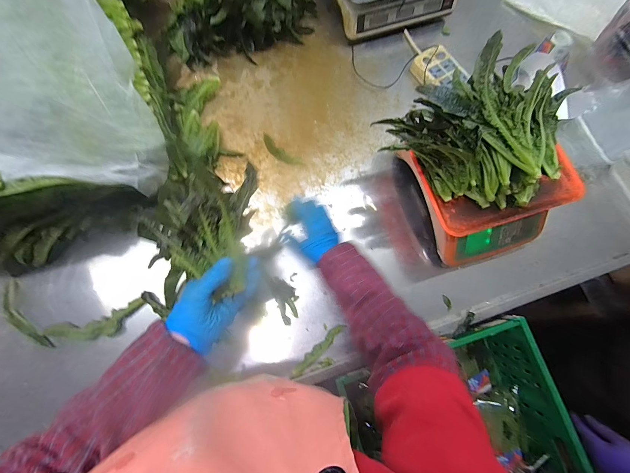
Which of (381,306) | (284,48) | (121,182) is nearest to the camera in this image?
(381,306)

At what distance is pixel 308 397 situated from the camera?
31.4 centimetres

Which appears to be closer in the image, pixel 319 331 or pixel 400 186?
pixel 319 331

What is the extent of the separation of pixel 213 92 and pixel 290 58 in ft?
0.726

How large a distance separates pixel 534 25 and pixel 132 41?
1031mm

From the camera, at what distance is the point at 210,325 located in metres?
0.364

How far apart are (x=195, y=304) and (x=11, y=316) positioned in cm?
45.4

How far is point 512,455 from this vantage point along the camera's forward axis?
573 mm

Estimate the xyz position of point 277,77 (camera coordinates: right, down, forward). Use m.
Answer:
(-0.096, -0.404, 0.697)

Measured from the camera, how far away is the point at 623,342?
715 millimetres

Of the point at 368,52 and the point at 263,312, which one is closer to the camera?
the point at 263,312

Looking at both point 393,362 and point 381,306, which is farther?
point 381,306

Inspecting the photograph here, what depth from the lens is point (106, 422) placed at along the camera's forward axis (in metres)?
0.286

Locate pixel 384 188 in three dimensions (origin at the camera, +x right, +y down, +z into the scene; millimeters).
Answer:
(163, -111, 638)

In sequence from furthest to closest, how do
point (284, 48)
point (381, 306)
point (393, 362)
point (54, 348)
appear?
point (284, 48)
point (54, 348)
point (381, 306)
point (393, 362)

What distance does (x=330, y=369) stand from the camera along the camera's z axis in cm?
51.9

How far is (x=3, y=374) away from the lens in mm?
505

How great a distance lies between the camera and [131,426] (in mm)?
296

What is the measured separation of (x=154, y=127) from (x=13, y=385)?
1.758ft

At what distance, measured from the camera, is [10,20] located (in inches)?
16.28

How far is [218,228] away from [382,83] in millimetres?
600

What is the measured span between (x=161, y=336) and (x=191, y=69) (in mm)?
658

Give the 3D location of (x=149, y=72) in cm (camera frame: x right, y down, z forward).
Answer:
(-31.9, -31.7, 53.2)
